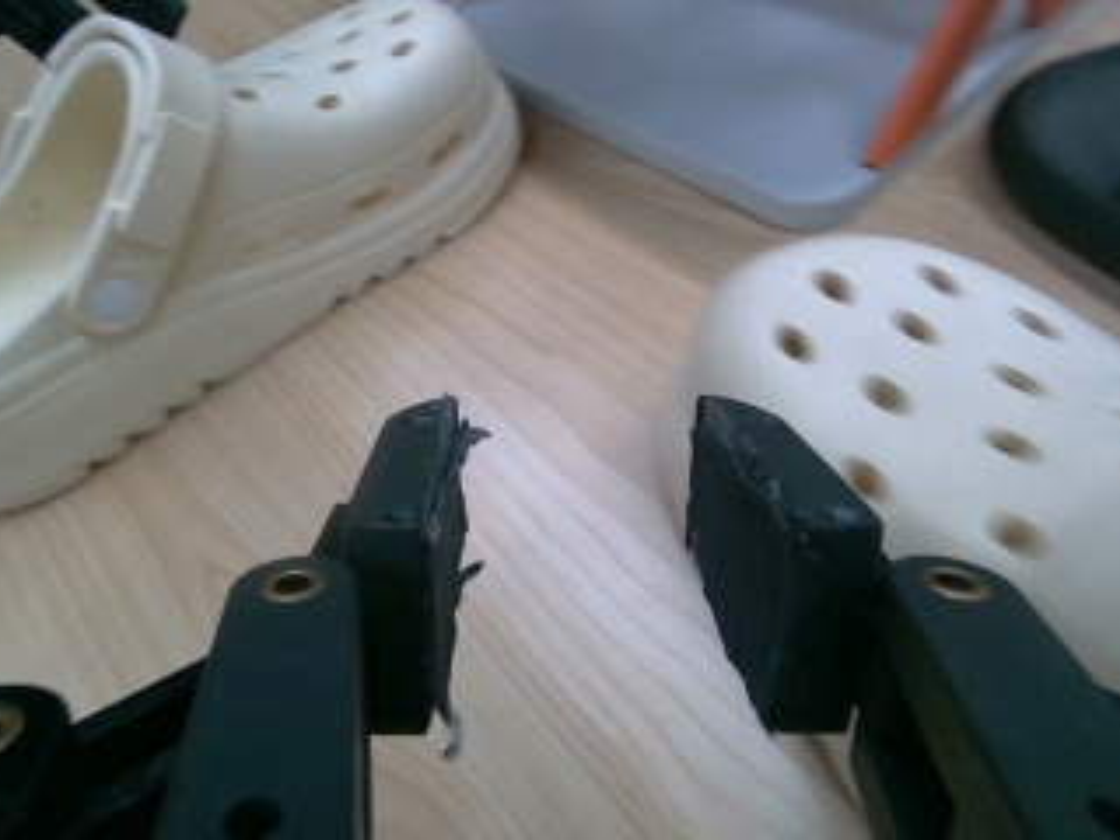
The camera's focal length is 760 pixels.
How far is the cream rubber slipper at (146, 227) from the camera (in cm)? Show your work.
Physical span ≈ 11.4 cm
Endpoints: (47, 74), (236, 365)
Span in the image = √((236 - 47)² + (365 - 74)²) = 347 px
Distance from the camera = focal length × physical span / span in the image = 760 × 11.4 / 347 = 25.0 cm
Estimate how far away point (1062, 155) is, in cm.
24.3
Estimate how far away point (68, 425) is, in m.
0.25
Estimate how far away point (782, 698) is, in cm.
7.6
